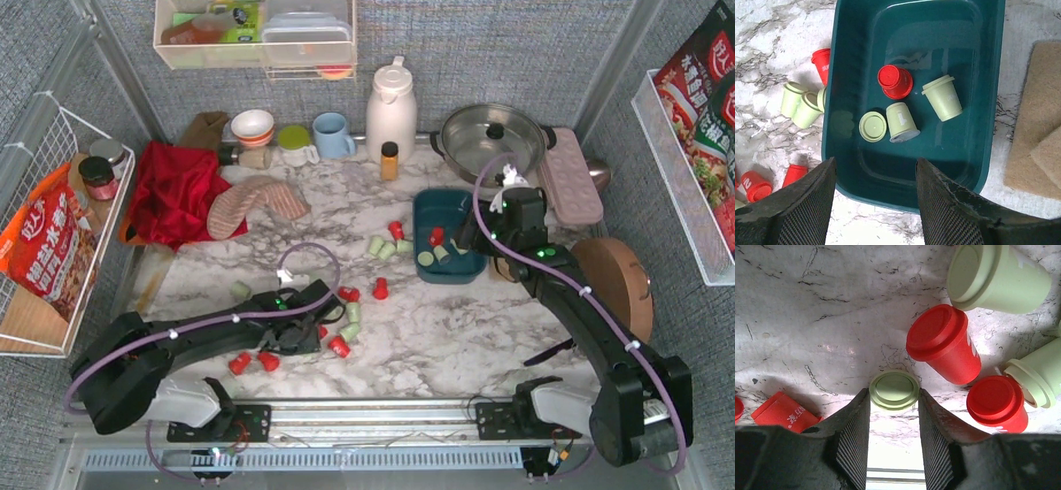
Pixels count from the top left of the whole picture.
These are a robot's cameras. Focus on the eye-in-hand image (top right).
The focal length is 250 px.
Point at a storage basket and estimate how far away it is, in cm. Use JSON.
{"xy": [858, 52], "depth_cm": 30.1}
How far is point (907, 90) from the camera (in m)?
0.286
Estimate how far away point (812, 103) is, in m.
0.313
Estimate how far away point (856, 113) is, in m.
0.309
